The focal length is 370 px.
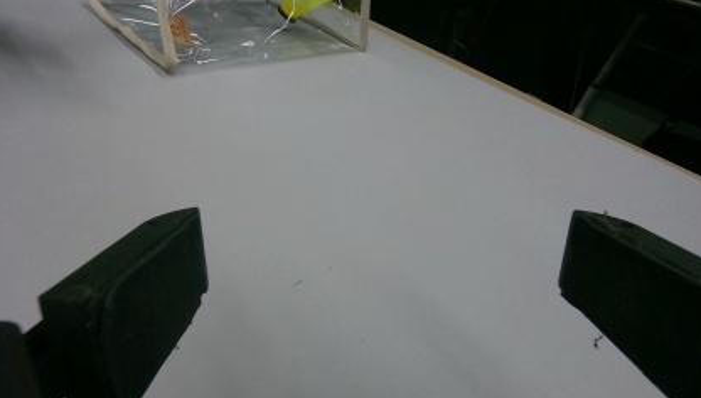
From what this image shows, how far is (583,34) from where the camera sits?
1.500m

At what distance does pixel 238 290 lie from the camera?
17.2cm

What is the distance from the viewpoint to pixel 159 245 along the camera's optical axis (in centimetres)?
6.7

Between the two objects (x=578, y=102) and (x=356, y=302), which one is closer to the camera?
(x=356, y=302)

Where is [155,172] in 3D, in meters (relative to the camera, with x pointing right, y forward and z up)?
(-0.119, 0.223, 0.016)

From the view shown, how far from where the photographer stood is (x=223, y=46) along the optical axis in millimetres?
387

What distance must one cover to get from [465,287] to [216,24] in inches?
16.27

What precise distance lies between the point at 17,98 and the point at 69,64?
0.208 ft

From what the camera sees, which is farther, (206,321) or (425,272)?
(425,272)

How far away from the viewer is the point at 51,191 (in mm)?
197

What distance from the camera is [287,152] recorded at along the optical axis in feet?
0.870

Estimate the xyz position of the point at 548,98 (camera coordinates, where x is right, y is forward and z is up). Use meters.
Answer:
(0.967, 1.777, 0.490)

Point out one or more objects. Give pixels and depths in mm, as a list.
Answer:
- bag (238, 29): 437 mm

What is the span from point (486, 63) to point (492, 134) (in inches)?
69.87

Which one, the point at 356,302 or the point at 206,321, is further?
the point at 356,302

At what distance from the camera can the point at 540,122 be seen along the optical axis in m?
0.395

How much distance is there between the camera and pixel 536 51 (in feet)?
5.211

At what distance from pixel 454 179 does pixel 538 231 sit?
0.226ft
